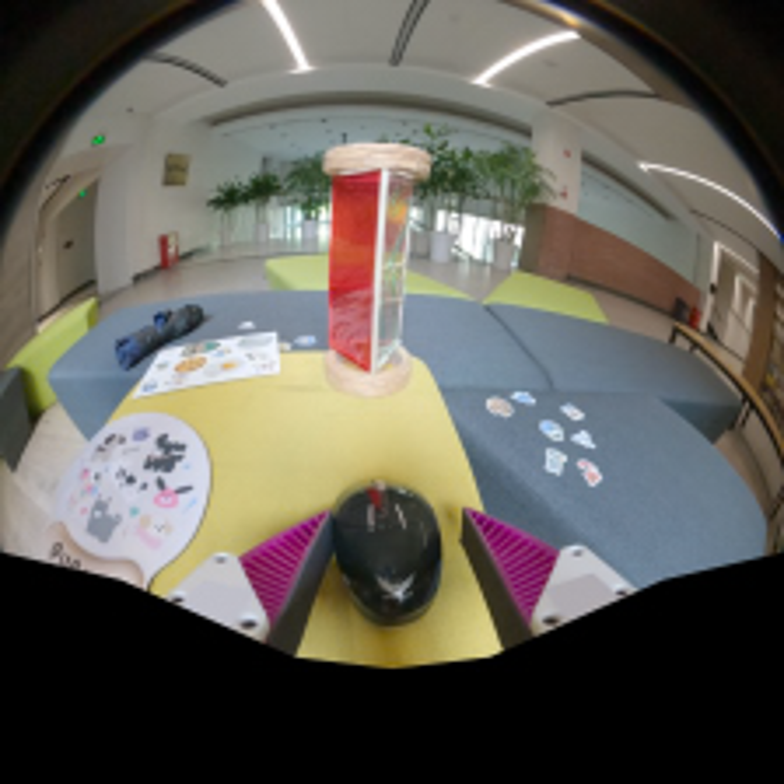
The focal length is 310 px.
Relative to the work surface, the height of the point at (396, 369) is 0.028 m.
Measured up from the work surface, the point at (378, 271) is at 0.137 m.
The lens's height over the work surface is 0.190 m.
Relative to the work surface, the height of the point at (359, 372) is 0.027 m.
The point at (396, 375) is 0.023 m above the work surface.
